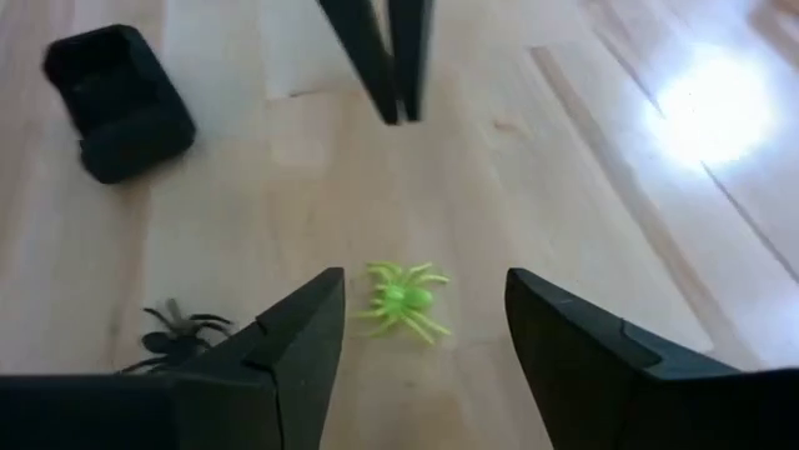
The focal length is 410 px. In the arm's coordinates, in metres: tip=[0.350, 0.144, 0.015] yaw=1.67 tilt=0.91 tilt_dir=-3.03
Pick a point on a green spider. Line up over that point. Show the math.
Green spider: pixel (403, 300)
Going straight down, the gripper lands at: (432, 323)
Gap right in the picture: about -0.008 m
Gap up in the picture: about 0.007 m
Picture right, in the arm's axes = (cos(yaw), sin(yaw)) = (cos(1.67), sin(1.67)) = (-0.099, 0.995)
Picture up, in the arm's axes = (-sin(yaw), cos(yaw)) = (-0.995, -0.099)
Move = gap right * picture right + gap up * picture up = -0.008 * (-0.099, 0.995) + 0.007 * (-0.995, -0.099) = (-0.006, -0.009) m
New position = tip + move = (0.350, 0.144) + (-0.006, -0.009) = (0.344, 0.135) m
Length of the move = sqrt((-0.006)^2 + (-0.009)^2) = 0.011 m
Already lined up (within 0.02 m)? 0.011 < 0.02, so yes
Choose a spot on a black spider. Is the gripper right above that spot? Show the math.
Black spider: pixel (176, 344)
Going straight down, the gripper lands at: (432, 323)
Gap right in the picture: about -0.078 m
Gap up in the picture: about -0.008 m
Picture right, in the arm's axes = (cos(yaw), sin(yaw)) = (cos(1.67), sin(1.67)) = (-0.099, 0.995)
Picture up, in the arm's axes = (-sin(yaw), cos(yaw)) = (-0.995, -0.099)
Move = gap right * picture right + gap up * picture up = -0.078 * (-0.099, 0.995) + (-0.008) * (-0.995, -0.099) = (0.016, -0.077) m
New position = tip + move = (0.350, 0.144) + (0.016, -0.077) = (0.366, 0.067) m
Length of the move = sqrt(0.016^2 + (-0.077)^2) = 0.079 m
Lined up (within 0.02 m)? 0.079 >= 0.02, so no
